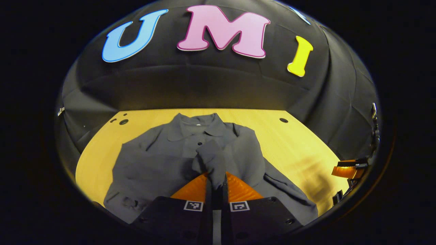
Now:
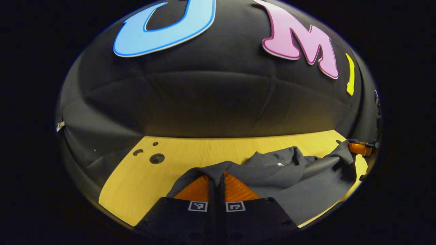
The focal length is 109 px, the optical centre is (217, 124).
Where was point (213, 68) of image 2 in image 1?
[151, 65]
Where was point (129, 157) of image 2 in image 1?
[107, 124]
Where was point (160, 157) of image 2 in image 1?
[126, 121]
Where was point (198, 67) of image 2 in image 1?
[143, 65]
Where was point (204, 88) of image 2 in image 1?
[148, 76]
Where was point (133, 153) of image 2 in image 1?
[110, 122]
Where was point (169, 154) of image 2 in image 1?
[131, 119]
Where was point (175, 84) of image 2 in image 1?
[134, 75]
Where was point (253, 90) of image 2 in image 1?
[175, 74]
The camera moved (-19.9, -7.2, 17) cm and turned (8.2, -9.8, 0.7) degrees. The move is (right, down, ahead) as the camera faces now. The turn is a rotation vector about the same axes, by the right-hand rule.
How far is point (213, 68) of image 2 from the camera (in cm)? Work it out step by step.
In image 1: (151, 65)
Lens distortion: too large to triangulate
Depth by eye ~ 21.9 cm
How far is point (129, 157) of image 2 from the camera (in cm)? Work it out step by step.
In image 1: (107, 124)
Lens distortion: too large to triangulate
Depth by eye ~ 27.7 cm
